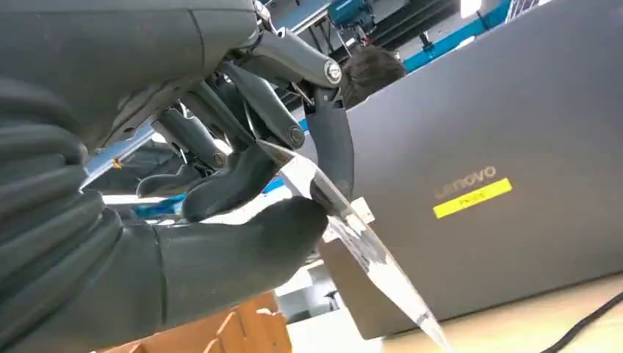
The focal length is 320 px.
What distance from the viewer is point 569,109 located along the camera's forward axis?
274 mm

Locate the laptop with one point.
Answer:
(478, 191)

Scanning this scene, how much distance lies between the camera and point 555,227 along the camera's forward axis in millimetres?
283

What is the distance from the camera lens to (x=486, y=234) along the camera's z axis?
0.988 feet

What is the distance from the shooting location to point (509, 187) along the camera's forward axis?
29.3 cm

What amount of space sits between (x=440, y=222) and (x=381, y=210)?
0.059 metres

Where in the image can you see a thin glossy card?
[368,254]

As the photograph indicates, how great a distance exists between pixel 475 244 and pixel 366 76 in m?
0.471

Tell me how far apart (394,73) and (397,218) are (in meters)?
0.443

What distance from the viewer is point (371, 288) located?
13.77 inches

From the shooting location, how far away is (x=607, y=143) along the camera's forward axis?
267mm

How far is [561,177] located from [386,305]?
0.690 ft

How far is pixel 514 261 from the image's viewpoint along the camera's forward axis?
29.5 cm

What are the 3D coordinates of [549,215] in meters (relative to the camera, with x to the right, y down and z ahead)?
(0.208, 0.030, 0.284)

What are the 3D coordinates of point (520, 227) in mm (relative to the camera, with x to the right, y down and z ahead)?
(187, 42, 292)

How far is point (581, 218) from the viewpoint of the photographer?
27.6 centimetres
